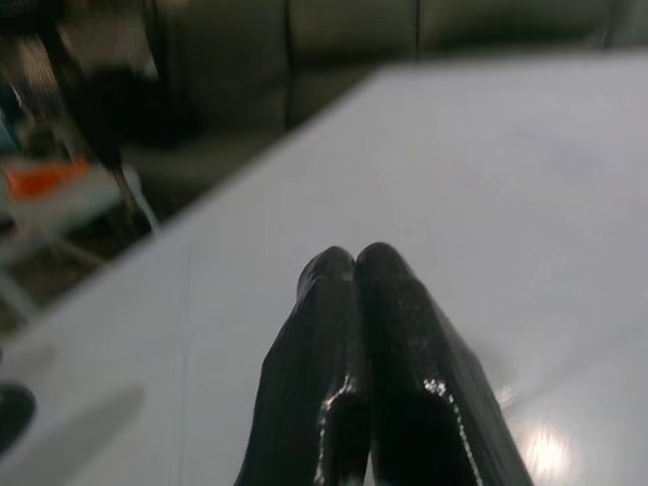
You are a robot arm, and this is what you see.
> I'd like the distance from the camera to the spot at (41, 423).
172 mm.
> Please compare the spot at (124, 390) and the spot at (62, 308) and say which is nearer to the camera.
The spot at (124, 390).
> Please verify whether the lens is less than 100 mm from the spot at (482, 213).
No.
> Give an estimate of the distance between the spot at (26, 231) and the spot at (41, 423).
959 mm.
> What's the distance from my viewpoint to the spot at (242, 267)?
254 mm.
